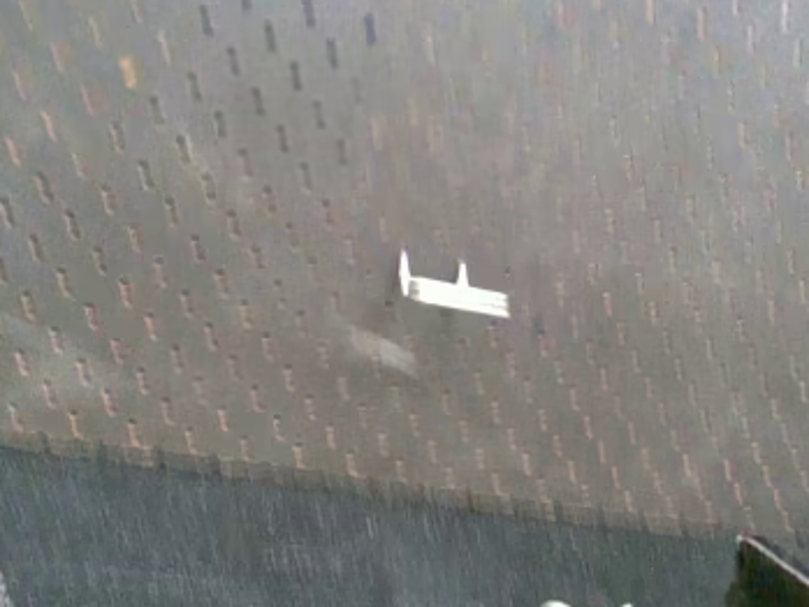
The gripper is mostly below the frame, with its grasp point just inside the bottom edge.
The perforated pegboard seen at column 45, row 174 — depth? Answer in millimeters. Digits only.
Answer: 303
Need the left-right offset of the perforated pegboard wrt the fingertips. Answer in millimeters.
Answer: 138 left
